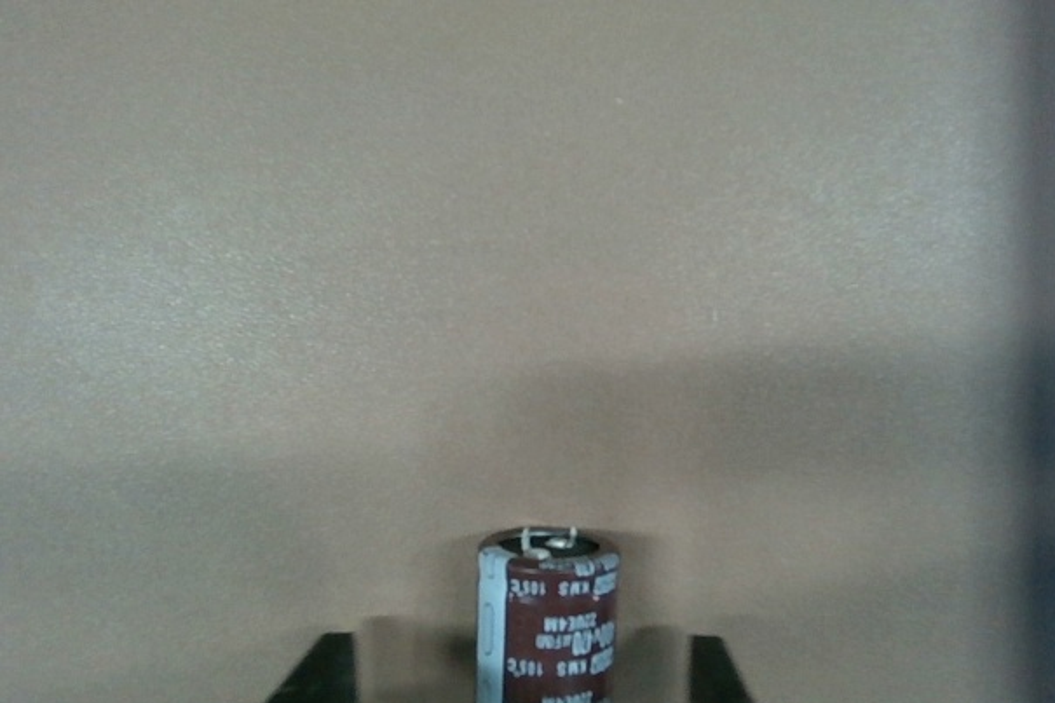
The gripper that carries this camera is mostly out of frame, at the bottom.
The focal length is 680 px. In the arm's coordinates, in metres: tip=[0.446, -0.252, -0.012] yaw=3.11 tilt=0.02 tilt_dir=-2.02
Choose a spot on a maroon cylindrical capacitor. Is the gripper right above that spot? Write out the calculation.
Maroon cylindrical capacitor: pixel (548, 656)
Where the gripper would land: (521, 681)
Error right in the picture ≈ 0.007 m
Error up in the picture ≈ 0.020 m
Picture right, in the arm's axes = (cos(yaw), sin(yaw)) = (cos(3.11), sin(3.11)) = (-1.000, 0.032)
Picture up, in the arm's axes = (-sin(yaw), cos(yaw)) = (-0.032, -1.000)
Move = error right × picture right + error up × picture up = 0.007 × (-1.000, 0.032) + 0.020 × (-0.032, -1.000) = (-0.008, -0.020) m
Target = tip + move = (0.446, -0.252) + (-0.008, -0.020) = (0.438, -0.272) m
Length of the move = √((-0.008)² + (-0.020)²) = 0.022 m
Lined up (within 0.02 m)? 0.022 ≥ 0.02, so no
